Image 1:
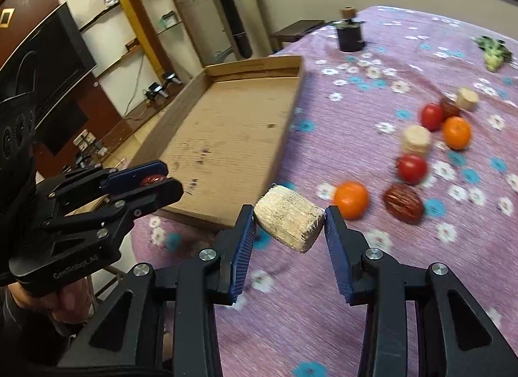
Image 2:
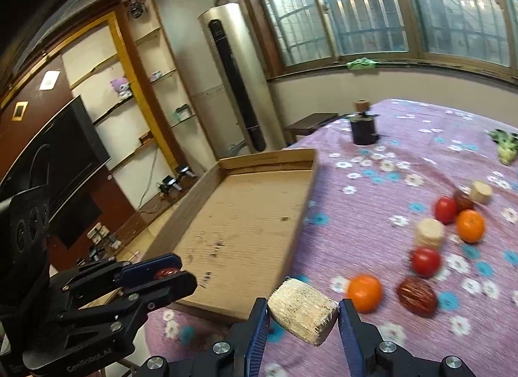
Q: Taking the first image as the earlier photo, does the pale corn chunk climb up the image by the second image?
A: no
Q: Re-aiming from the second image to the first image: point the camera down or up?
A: down
